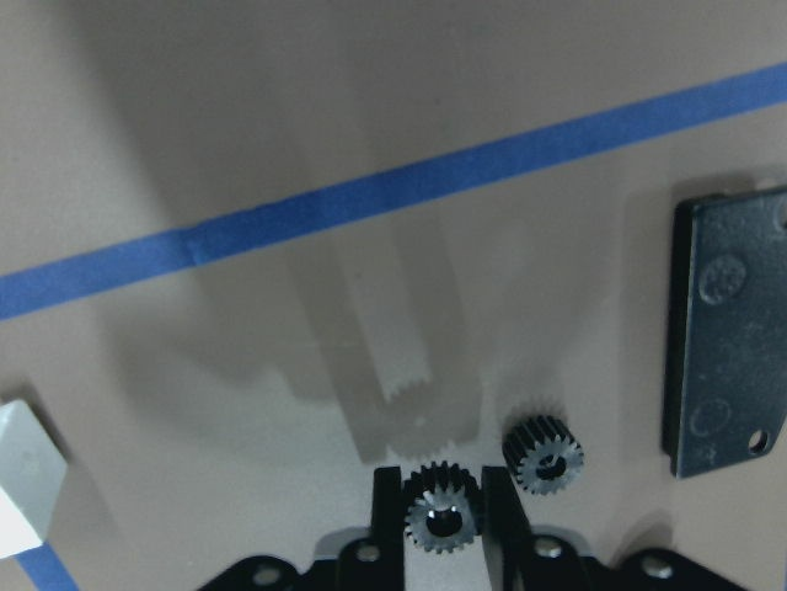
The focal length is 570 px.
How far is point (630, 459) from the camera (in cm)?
18.6
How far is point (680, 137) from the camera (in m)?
0.148
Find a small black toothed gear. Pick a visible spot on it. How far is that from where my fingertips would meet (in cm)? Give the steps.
Where the fingertips would meet: pixel (441, 502), depth ~ 16.0 cm
Small black toothed gear: pixel (545, 458), depth ~ 17.0 cm
Forward = object depth - fingertip depth = 17.0 - 16.0 = 1.0 cm
Right of the fingertips ~ 3.2 cm
Down from the fingertips ~ -0.9 cm
Straight-line distance = sqrt(forward**2 + right**2 + down**2) = sqrt(1.0**2 + 3.2**2 + (-0.9)**2) = 3.5 cm
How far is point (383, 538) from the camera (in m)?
0.119
